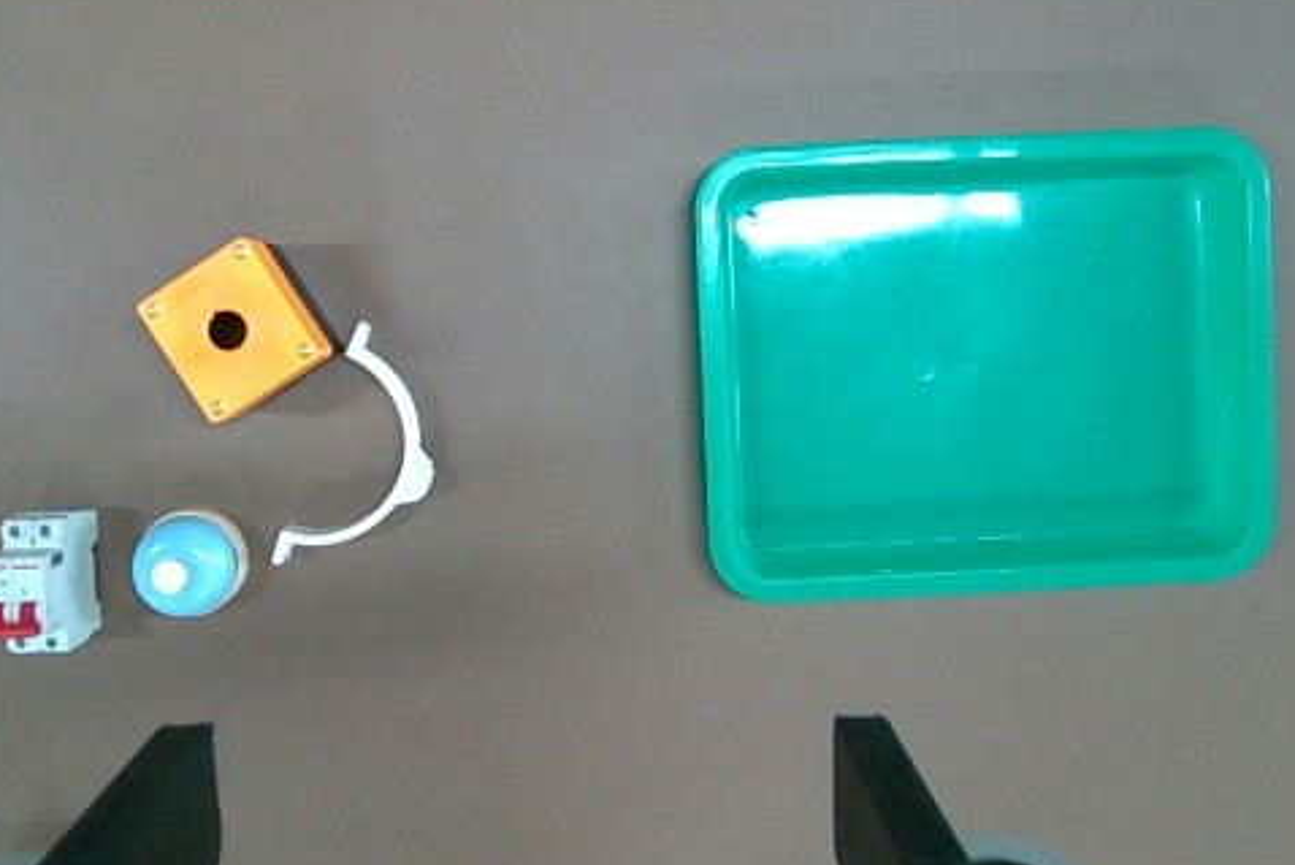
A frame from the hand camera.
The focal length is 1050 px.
### Give me the depth of the circuit breaker near <36, 581>. A rough figure will do. Tell me briefly.
Close to 0.57 m.

### need width of the green tray near <987, 351>
A rough figure will do. Tell me briefly.
My estimate is 0.33 m.

### How far does the camera sit from the green tray near <987, 351>? A rough figure will do. Tell me briefly.
0.63 m from the camera.

